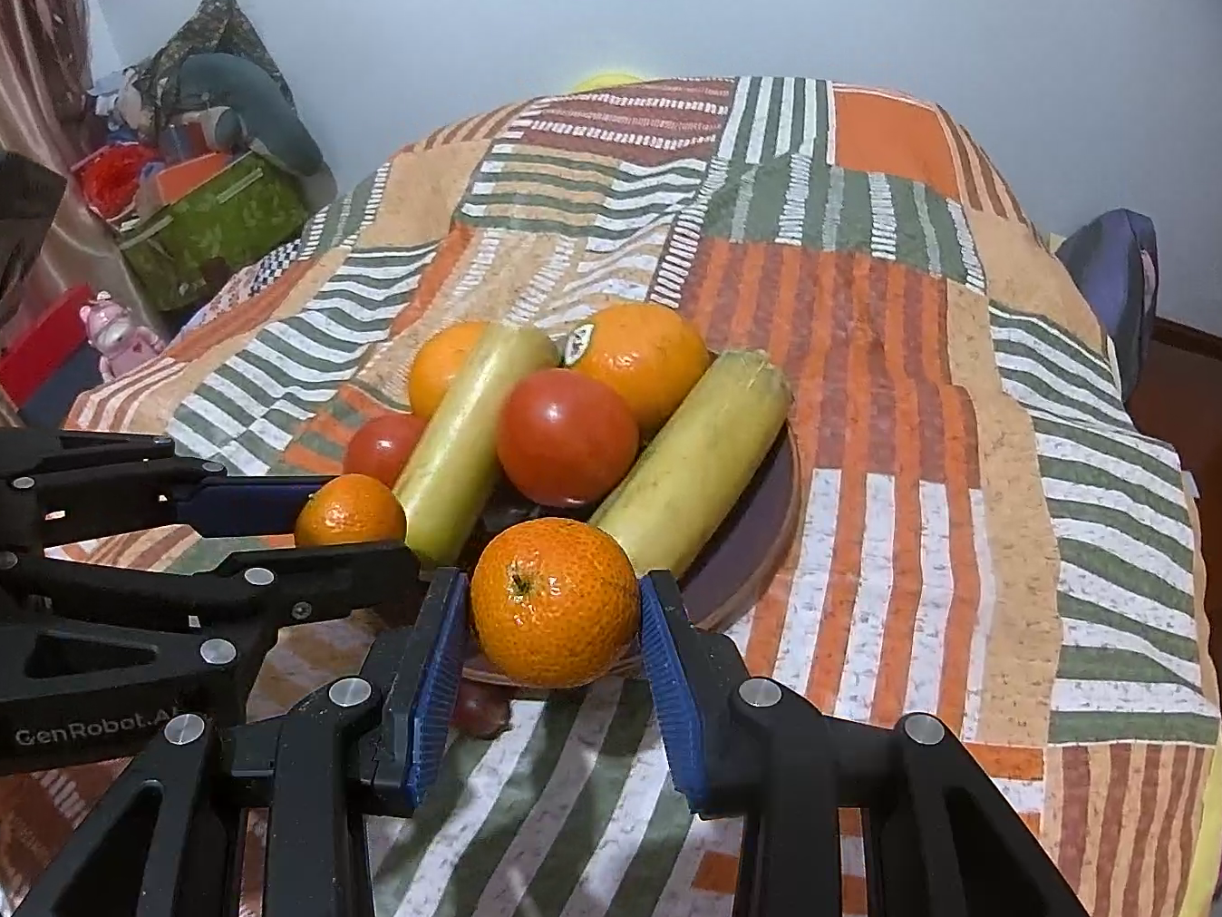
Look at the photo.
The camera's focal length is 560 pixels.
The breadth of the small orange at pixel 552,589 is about 3.4 cm.
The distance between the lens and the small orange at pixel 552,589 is 10.4 cm.
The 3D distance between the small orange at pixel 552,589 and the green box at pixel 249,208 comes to 160.5 cm.
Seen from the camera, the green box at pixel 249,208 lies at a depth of 128.7 cm.
